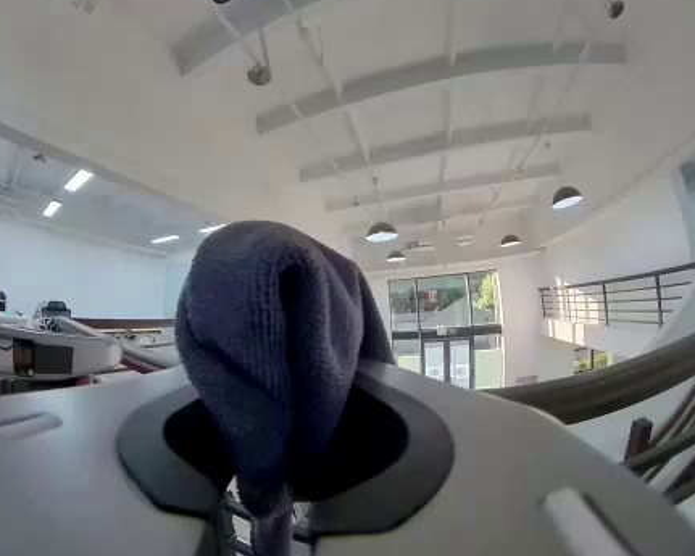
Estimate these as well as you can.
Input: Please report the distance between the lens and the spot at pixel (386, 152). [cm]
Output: 319
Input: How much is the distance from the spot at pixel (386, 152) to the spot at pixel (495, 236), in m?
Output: 3.72
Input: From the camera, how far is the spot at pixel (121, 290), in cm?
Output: 425
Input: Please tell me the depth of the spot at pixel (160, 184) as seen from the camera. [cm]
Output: 131
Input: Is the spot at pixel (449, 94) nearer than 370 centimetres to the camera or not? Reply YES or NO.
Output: YES.
